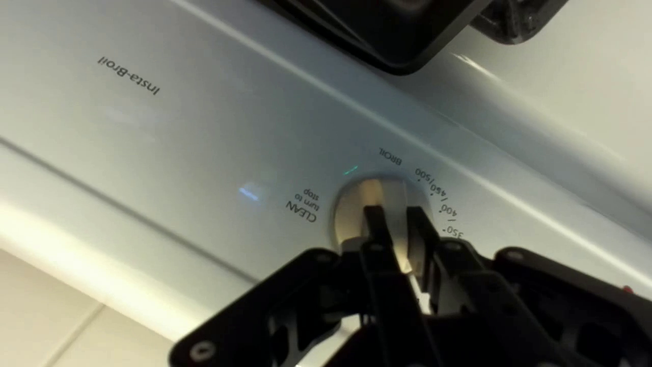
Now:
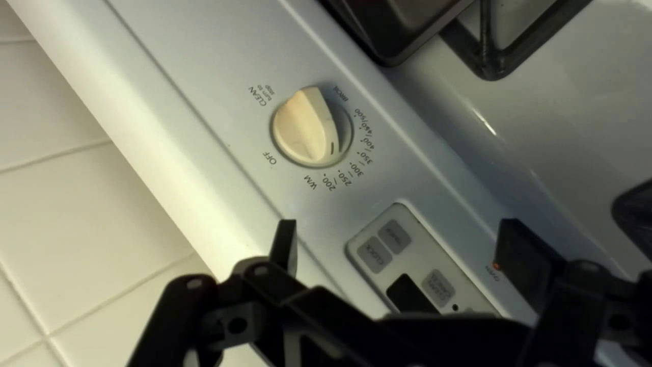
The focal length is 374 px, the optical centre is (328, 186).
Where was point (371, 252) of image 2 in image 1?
hidden
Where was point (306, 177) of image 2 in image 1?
hidden
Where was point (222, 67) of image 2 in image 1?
[240, 191]
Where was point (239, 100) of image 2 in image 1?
[283, 228]
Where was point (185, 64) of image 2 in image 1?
[193, 209]
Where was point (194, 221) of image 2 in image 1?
out of view
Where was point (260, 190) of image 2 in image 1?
hidden
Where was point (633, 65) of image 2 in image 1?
out of view
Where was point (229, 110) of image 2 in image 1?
[278, 249]
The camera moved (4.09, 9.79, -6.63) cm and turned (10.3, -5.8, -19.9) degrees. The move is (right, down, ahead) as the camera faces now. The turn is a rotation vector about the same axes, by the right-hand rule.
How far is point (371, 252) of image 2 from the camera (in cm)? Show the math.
In image 1: hidden, so can't triangulate
Depth by eye ≈ 22.2 cm
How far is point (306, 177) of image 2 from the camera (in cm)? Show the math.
In image 1: hidden, so can't triangulate
Depth by eye ≈ 22.7 cm
